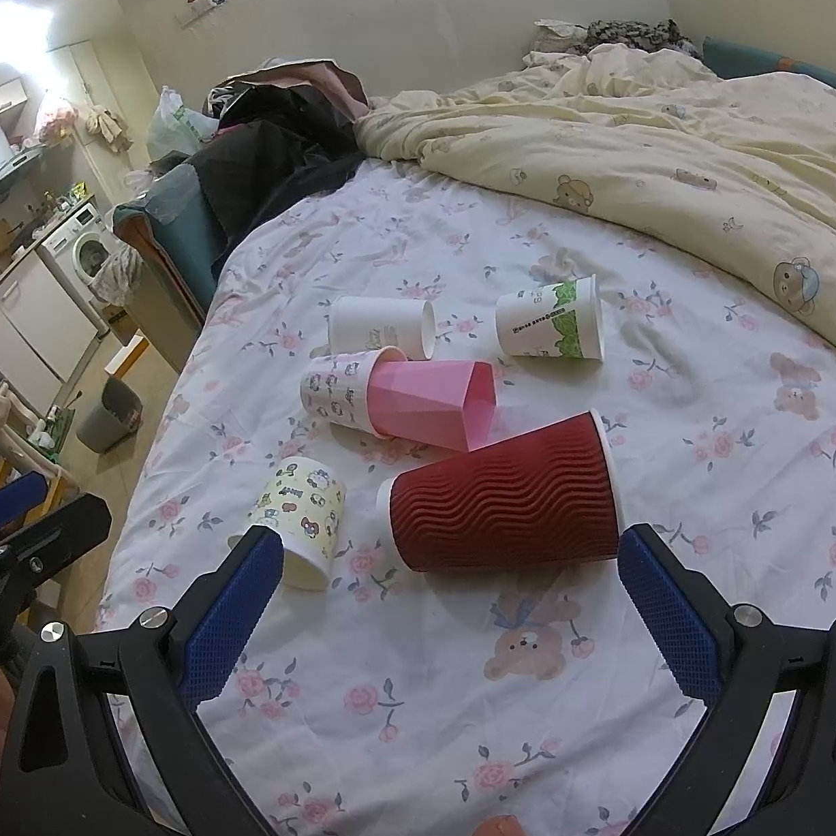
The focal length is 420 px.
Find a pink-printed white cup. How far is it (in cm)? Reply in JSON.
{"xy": [336, 388], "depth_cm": 31.0}
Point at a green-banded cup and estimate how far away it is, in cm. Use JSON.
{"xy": [549, 326], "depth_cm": 31.3}
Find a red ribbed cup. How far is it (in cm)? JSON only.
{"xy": [507, 494], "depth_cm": 20.4}
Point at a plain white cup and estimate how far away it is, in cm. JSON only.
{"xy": [380, 326], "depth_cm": 34.7}
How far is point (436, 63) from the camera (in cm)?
114.7
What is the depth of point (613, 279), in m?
0.381
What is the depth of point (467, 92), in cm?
101.5
